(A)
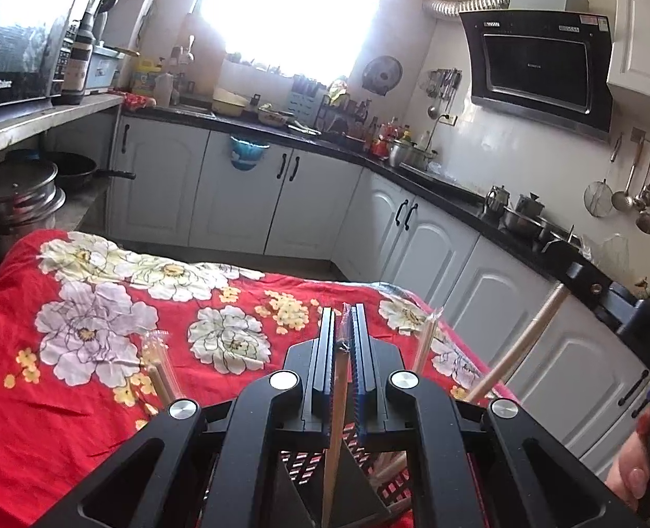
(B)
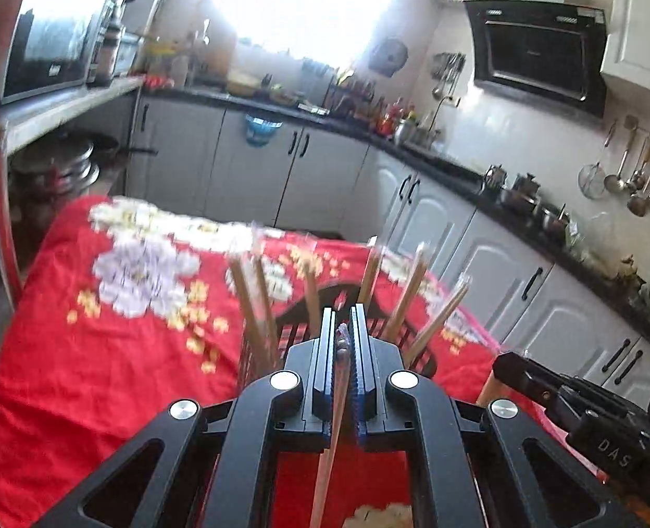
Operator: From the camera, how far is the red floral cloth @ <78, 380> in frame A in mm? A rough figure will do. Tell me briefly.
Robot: It's roughly 250 millimetres from the lens.
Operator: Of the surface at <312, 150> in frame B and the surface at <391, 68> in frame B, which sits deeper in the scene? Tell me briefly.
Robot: The surface at <391, 68> in frame B lies farther out.
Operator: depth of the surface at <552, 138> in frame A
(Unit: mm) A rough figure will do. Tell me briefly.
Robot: 1227 millimetres from the camera.
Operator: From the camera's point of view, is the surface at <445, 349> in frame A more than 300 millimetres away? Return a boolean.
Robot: true
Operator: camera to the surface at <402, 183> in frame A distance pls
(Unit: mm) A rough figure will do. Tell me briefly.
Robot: I'd estimate 1415 millimetres.
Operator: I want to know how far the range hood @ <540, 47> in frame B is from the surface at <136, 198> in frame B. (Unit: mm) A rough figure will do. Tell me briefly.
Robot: Estimated: 2180 millimetres.
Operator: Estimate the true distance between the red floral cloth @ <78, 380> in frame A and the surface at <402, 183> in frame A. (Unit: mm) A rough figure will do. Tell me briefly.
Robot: I get 1411 millimetres.
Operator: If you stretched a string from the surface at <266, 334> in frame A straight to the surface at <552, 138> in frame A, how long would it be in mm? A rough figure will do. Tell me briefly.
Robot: That's roughly 1626 millimetres.
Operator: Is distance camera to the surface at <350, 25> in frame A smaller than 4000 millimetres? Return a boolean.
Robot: true
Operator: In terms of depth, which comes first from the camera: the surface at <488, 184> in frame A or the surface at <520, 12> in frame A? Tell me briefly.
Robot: Pretty sure it's the surface at <520, 12> in frame A.
